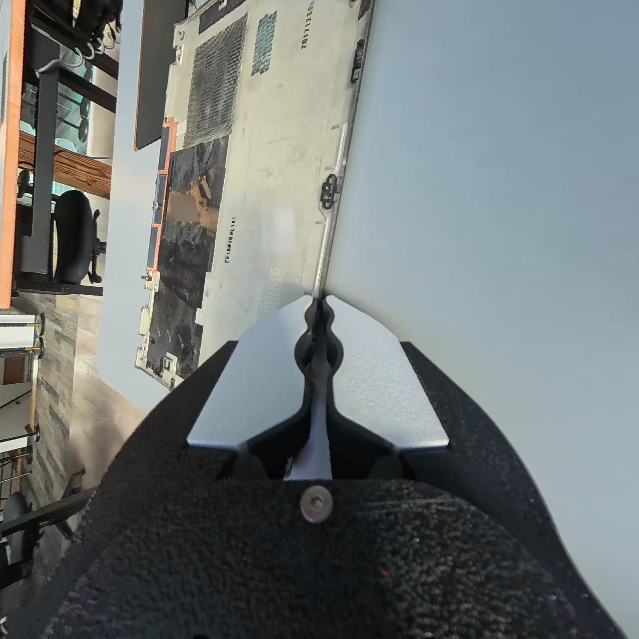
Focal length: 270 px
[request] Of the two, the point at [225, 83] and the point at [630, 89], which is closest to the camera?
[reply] The point at [630, 89]
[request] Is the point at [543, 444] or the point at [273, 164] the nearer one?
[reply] The point at [543, 444]
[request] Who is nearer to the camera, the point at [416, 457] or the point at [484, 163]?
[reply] The point at [416, 457]
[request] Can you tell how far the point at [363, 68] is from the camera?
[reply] Roughly 13.6 centimeters
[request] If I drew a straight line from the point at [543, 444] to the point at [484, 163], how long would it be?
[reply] Roughly 10.6 centimeters
